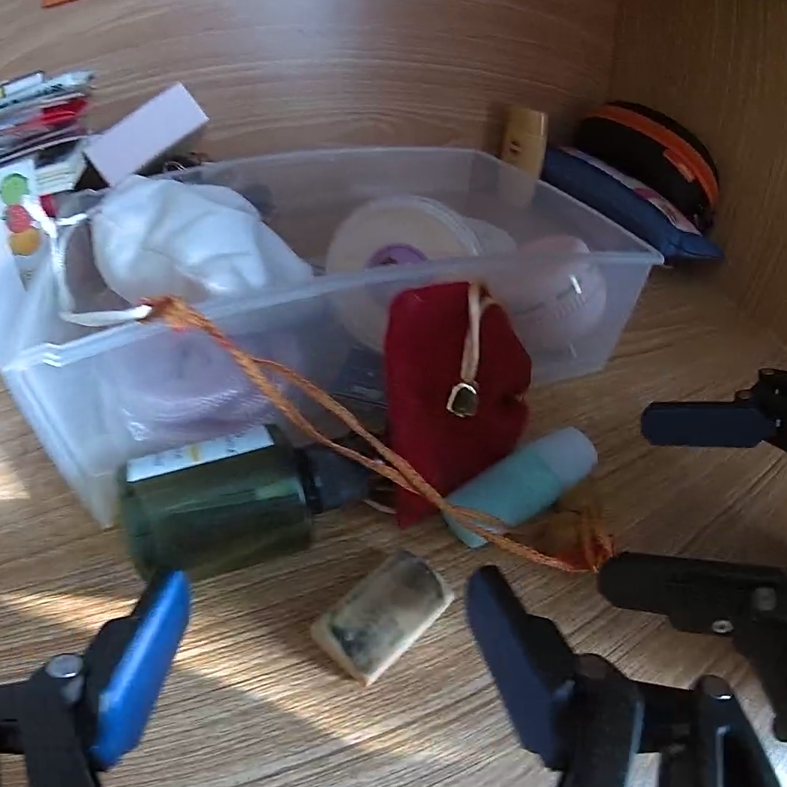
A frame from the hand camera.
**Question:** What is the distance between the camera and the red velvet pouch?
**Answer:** 141mm from the camera.

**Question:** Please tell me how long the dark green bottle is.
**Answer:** I'd say 73mm.

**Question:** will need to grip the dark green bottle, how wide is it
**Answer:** Looks like 37mm.

